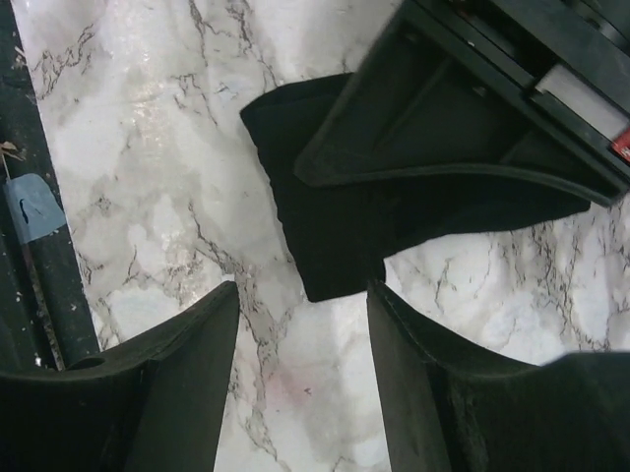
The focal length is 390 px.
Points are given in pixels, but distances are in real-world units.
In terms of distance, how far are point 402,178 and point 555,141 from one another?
76 mm

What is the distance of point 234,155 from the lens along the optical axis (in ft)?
0.640

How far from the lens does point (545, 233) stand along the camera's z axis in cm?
22.8

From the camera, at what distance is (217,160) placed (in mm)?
194

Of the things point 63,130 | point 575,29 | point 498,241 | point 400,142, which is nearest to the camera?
point 575,29

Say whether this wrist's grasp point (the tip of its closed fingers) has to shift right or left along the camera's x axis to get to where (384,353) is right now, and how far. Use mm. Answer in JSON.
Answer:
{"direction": "right", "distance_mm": 25}

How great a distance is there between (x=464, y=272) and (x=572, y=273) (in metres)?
0.072

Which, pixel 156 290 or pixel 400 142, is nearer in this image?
pixel 400 142

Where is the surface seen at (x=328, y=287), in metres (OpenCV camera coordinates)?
(0.006, 0.026, 0.205)

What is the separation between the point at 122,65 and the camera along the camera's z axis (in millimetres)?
180

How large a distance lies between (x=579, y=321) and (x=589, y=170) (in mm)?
154

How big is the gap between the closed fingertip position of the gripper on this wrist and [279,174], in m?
0.066

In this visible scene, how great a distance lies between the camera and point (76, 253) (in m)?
0.193

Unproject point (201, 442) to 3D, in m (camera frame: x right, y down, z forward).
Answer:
(-0.030, 0.053, 0.098)

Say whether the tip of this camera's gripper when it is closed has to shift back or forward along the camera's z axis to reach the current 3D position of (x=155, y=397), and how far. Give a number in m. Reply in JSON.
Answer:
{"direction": "back", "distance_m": 0.077}

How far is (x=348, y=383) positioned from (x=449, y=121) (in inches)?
6.21

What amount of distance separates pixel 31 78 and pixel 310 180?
0.137 m

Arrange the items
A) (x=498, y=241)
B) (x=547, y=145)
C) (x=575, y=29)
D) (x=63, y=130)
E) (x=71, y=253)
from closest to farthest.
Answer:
1. (x=575, y=29)
2. (x=547, y=145)
3. (x=63, y=130)
4. (x=71, y=253)
5. (x=498, y=241)

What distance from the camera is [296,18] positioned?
18.7 cm

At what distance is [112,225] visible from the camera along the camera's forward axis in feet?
0.633

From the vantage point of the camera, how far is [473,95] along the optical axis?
0.138 meters

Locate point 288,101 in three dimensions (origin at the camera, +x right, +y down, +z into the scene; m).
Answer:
(-0.014, -0.066, 0.187)

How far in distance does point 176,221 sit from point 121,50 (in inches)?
3.30

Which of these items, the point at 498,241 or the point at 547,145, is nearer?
the point at 547,145

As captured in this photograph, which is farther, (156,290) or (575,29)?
(156,290)

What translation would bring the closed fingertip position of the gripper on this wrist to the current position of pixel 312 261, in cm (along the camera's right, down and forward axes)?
(0.3, -0.8, 5.2)

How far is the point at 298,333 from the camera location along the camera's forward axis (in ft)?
0.714
